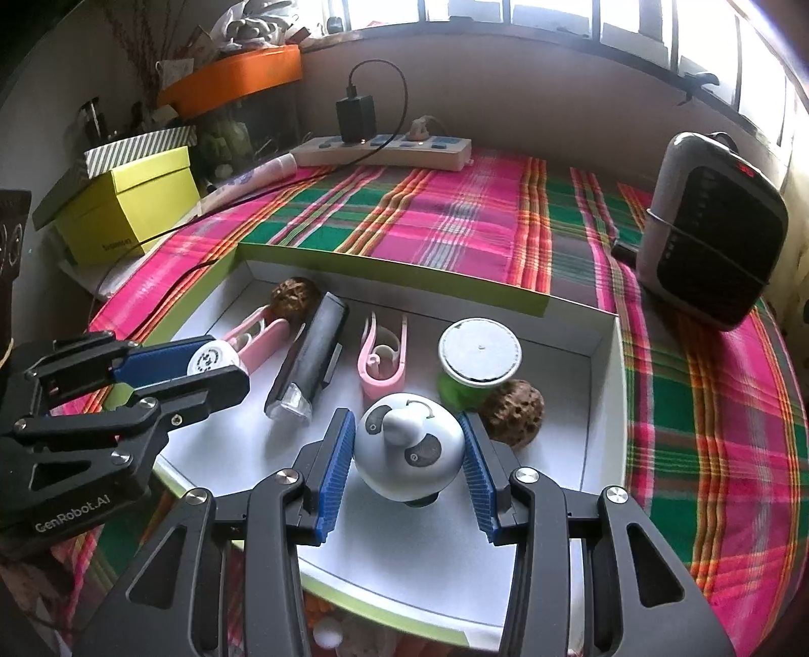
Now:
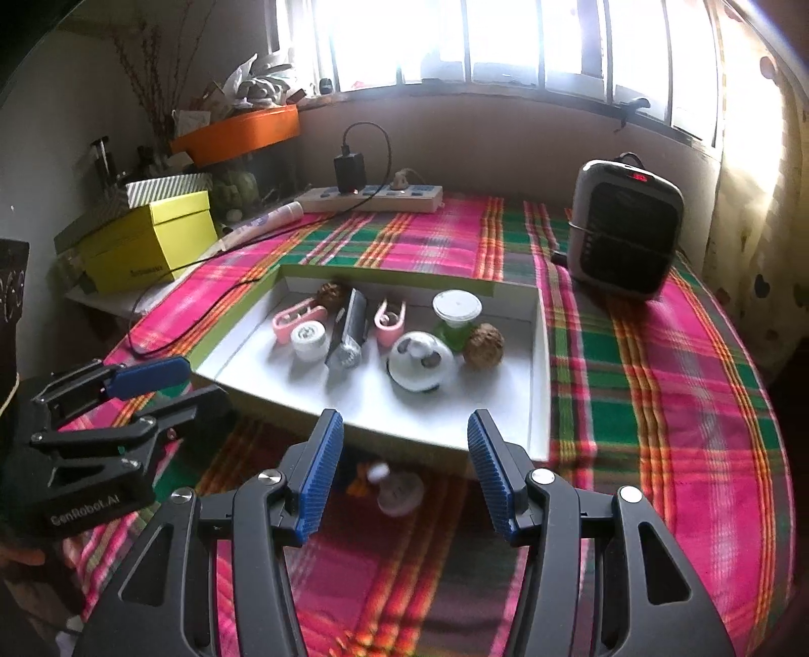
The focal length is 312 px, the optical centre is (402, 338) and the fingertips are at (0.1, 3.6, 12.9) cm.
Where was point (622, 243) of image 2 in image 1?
[712, 252]
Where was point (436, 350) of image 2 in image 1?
[432, 432]
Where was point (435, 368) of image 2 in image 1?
[429, 467]
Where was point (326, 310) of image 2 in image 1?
[287, 321]
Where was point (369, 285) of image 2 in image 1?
[356, 281]
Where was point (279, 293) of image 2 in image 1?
[238, 283]
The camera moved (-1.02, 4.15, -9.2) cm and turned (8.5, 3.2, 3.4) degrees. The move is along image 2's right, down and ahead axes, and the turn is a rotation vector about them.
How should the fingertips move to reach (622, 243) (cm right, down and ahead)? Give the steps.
Same point in image 1: (712, 252)
Lens distortion: too large to triangulate
Estimated depth ≈ 23.2 cm
Right of the camera ≈ 21.0 cm
Down from the camera ≈ -9.1 cm
From the fingertips = (right, down, depth) - fingertips = (21.0, -9.1, 23.2) - (0.1, 3.6, 12.9) = (20.9, -12.7, 10.3) cm
If I closed now, would that point be between the fingertips? no
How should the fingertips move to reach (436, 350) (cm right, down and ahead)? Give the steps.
Same point in image 1: (432, 432)
Lens distortion: small
Without the rotation = (432, 432) rotated by (-8.5, -3.2, -3.4) degrees = (423, 483)
Shift in y = 483 - 350 = 133 px
Pixels from centre = 483 - 338 = 145 px
Depth = (focal length × move down - pixels from centre × move ahead) / shift = (312 × 4.15 - 145 × (-9.2)) / 133 = (1294.8 - (-1334)) / 133 = 2628.8 / 133 = 19.8 cm
Right of the camera = (x - centre x) × depth / focal length = (436 - 402) × 19.8 / 312 = 2.2 cm
Down from the camera = (y - centre y) × depth / focal length = (350 - 338) × 19.8 / 312 = 0.8 cm
From the fingertips = (right, down, depth) - fingertips = (2.2, 0.8, 19.8) - (0.1, 3.6, 12.9) = (2.1, -2.8, 6.9) cm
If I closed now, would that point be between the fingertips? no
